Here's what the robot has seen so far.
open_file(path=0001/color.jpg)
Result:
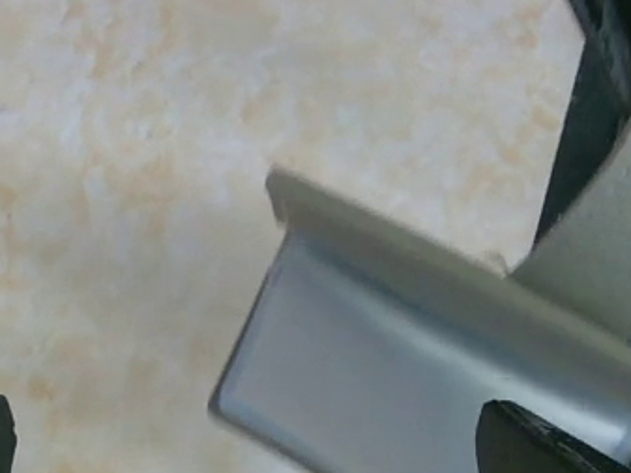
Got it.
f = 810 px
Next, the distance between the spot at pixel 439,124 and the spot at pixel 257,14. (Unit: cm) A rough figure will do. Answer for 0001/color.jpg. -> 13 centimeters.
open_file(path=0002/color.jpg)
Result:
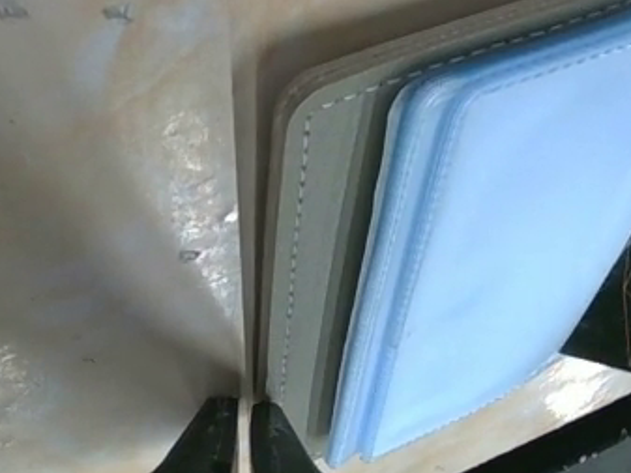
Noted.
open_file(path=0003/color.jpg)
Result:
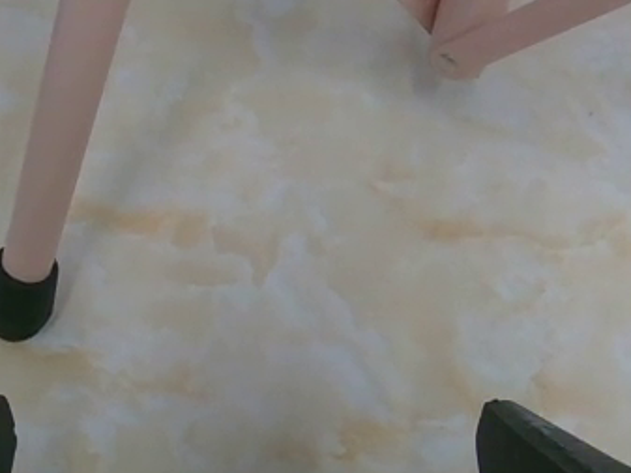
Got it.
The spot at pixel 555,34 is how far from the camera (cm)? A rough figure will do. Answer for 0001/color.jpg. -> 55 centimeters.
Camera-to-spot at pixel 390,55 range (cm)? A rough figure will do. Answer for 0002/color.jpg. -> 10 centimeters.
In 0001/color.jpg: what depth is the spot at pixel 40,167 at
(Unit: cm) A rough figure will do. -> 44 centimeters.
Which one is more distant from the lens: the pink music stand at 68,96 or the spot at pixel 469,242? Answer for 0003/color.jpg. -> The spot at pixel 469,242.
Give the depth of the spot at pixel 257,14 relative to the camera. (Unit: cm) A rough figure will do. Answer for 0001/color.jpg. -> 52 centimeters.
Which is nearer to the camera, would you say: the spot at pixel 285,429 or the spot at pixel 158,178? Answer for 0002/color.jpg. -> The spot at pixel 158,178.
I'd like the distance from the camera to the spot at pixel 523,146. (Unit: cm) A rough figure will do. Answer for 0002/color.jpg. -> 12 centimeters.
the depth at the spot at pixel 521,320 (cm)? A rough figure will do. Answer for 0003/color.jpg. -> 24 centimeters.
